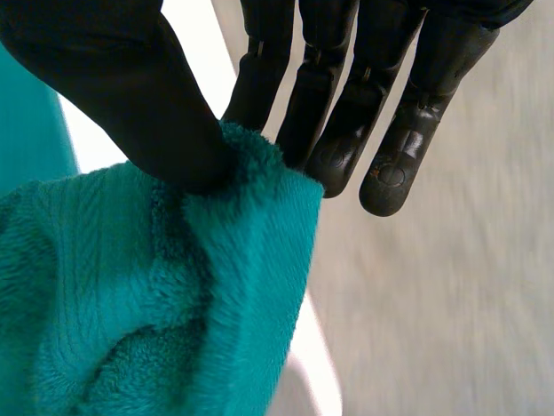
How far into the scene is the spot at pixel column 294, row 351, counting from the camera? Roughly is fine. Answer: It's 51 centimetres away.
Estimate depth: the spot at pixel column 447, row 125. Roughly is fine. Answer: That's 55 centimetres.
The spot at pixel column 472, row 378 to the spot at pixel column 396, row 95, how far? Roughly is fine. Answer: Approximately 45 centimetres.
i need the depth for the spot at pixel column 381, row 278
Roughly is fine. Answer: I'd estimate 58 centimetres.
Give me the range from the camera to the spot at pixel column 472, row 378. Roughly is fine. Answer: It's 53 centimetres away.
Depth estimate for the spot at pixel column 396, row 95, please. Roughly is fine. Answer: 57 centimetres, roughly.
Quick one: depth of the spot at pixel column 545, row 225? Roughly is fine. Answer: 50 centimetres or so.
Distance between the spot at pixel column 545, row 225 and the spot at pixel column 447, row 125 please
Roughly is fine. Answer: Around 20 centimetres.
